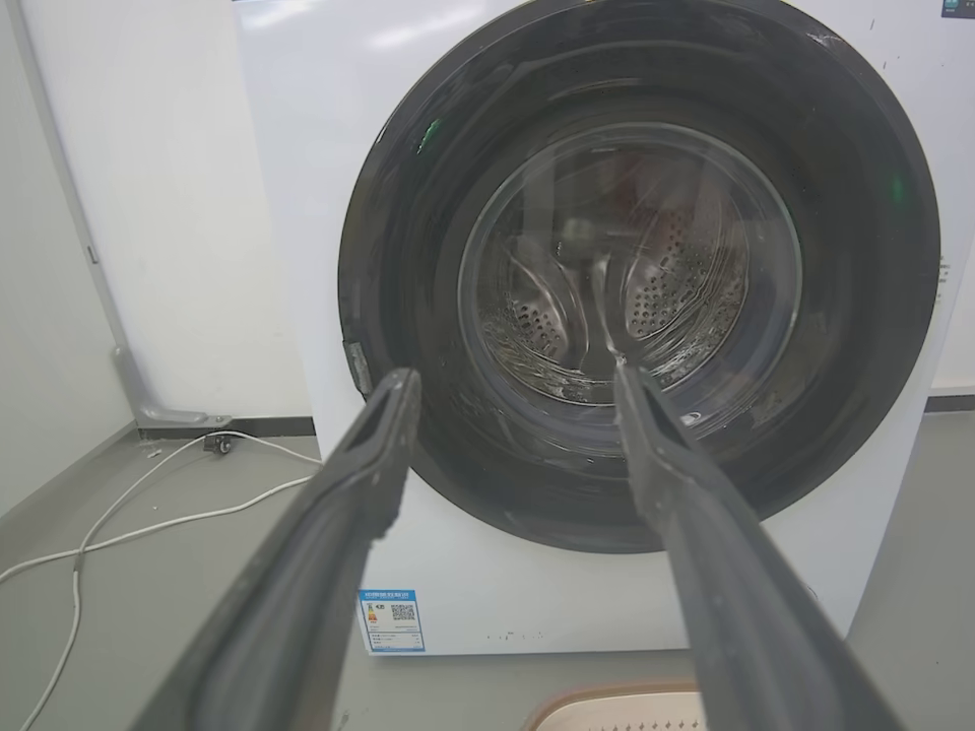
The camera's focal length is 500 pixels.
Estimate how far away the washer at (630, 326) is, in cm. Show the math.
Real span ≈ 59.6 cm
Edge pixels: (297, 326), (944, 326)
Span in pixels = 944 - 297 = 647 px
Distance from the camera = focal length * real span / span in pixels = 500 * 59.6 / 647 = 46.1 cm
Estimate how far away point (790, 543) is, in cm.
54.4
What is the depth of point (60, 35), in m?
0.855
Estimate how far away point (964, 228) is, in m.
0.418
